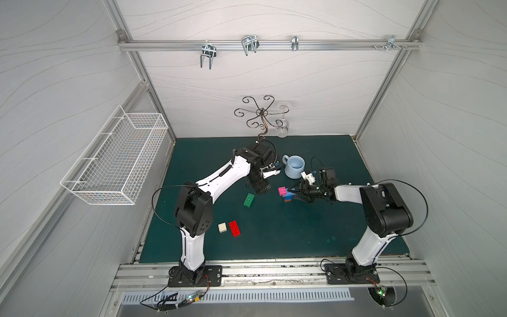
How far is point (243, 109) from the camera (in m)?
0.92
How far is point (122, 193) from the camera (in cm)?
55.3
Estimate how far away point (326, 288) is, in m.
0.74
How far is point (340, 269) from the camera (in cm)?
76.4
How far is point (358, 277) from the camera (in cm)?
69.8
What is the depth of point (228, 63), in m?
0.88
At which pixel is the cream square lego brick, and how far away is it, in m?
(222, 227), 0.858 m
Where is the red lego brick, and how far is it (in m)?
(235, 231), 0.849 m
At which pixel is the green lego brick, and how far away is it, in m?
(248, 202), 0.942 m
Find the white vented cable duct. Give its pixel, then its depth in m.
(165, 296), 0.735 m
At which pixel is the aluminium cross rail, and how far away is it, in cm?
(123, 45), 78.3 cm
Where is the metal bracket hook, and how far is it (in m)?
(391, 42), 0.785 m
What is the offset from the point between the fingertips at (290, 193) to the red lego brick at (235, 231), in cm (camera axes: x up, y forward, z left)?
-15.0, -8.2, 25.3
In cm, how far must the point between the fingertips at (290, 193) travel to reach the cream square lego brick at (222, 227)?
34.9
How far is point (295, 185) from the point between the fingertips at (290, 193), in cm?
6.7
